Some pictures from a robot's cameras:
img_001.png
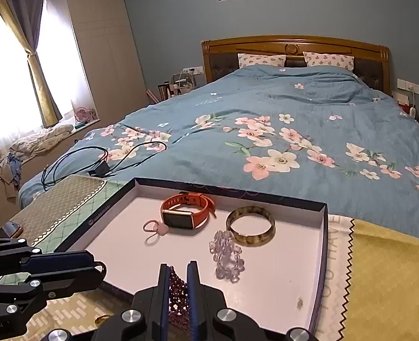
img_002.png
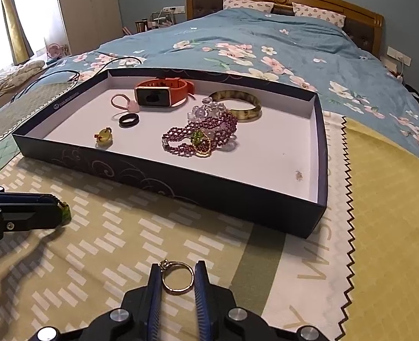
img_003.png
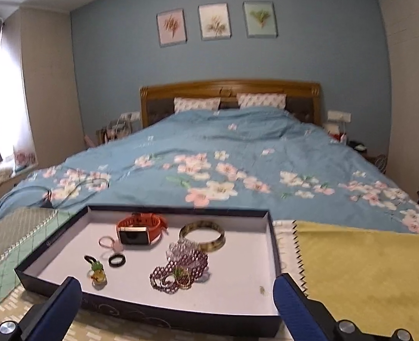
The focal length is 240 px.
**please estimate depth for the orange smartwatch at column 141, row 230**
0.29 m

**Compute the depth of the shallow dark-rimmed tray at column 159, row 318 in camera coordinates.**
0.17 m

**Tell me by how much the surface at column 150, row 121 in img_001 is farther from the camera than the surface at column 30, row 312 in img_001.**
1.11 m

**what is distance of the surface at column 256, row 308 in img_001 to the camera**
0.19 m

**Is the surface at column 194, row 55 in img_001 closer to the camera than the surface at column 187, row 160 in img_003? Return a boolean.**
false

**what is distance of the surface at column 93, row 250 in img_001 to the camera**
0.28 m

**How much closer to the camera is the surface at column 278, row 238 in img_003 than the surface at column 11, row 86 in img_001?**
1.39 m

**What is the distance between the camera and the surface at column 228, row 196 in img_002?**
0.14 m

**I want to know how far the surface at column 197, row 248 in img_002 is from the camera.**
0.14 m

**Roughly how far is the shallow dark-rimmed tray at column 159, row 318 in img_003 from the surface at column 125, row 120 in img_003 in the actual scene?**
2.69 m

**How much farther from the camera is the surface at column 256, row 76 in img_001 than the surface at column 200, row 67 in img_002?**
1.24 m

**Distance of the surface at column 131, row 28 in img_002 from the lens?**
2.44 m

